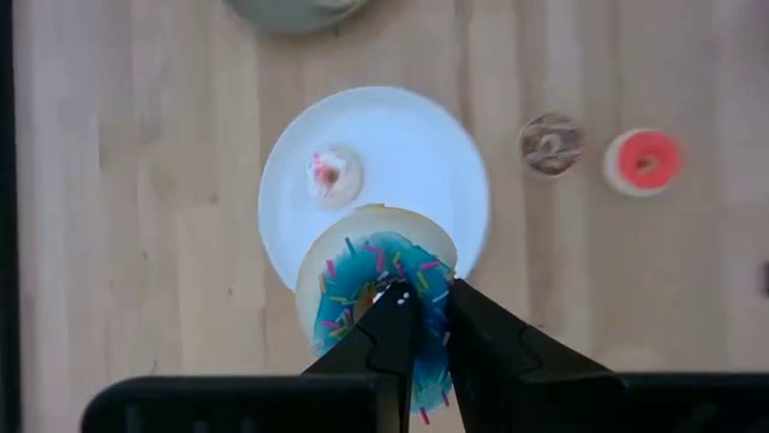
Query: If the tiny red donut at column 650, row 150 is towed to the right on screen, is it being pulled toward the white donut at column 334, row 170?
Result: no
Query: If this photo were flipped top-to-bottom, on which side of centre would the tiny red donut at column 650, row 150 be: right or left?
Result: right
